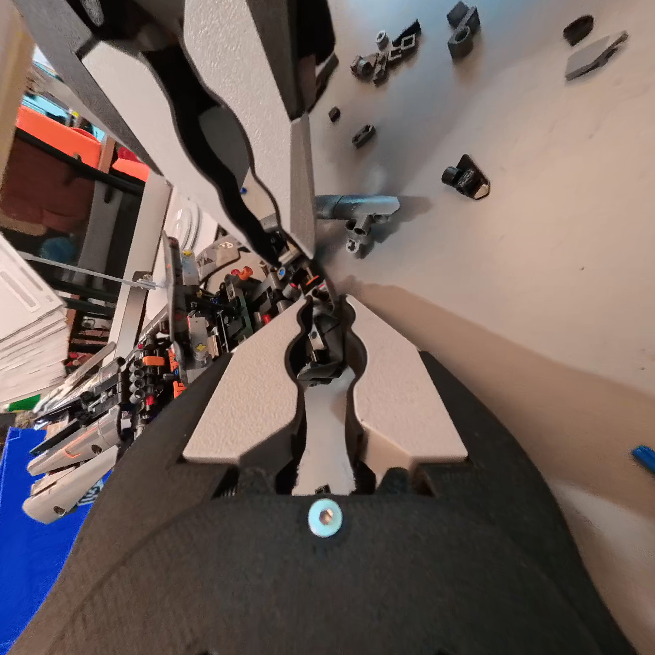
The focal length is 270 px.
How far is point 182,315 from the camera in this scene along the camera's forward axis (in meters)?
0.148

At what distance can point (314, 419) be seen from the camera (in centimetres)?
16.5

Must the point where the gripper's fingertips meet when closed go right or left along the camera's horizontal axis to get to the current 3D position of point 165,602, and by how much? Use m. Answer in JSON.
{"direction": "left", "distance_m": 0.024}

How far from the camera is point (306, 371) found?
0.139 metres

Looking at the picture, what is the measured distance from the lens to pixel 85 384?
0.713ft

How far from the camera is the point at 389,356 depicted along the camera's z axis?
0.304 feet

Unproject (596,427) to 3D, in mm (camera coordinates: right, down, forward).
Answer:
(87, 32, 89)

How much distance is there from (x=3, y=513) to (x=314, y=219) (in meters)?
0.412

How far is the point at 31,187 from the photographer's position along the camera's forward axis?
2.938ft

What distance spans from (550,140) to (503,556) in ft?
0.469

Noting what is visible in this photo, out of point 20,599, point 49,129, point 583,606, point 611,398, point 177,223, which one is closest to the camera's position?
point 583,606

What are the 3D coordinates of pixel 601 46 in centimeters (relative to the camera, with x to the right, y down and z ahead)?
(10.0, -10.2, 10.0)

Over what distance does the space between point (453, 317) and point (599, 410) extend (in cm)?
5.6

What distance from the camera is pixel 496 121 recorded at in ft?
0.408

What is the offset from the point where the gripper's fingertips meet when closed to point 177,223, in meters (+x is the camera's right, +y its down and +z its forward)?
(-0.185, -0.112, 0.186)

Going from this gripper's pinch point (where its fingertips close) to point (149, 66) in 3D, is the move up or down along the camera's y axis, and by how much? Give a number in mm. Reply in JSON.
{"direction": "up", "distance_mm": 74}

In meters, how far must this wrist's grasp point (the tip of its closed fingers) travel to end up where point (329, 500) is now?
0.111

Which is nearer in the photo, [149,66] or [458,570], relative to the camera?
[458,570]

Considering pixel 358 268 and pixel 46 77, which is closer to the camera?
pixel 358 268

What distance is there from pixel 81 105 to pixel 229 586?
1.210ft

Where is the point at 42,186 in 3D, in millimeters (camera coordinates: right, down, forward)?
(-952, -469, 917)

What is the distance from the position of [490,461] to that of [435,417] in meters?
0.015

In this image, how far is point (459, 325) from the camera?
12.1 cm

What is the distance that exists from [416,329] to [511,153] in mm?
85

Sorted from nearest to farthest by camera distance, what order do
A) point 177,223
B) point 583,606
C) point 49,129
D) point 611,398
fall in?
point 583,606 → point 611,398 → point 177,223 → point 49,129

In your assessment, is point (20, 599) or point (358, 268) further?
point (20, 599)

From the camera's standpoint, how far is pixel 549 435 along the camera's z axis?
96mm
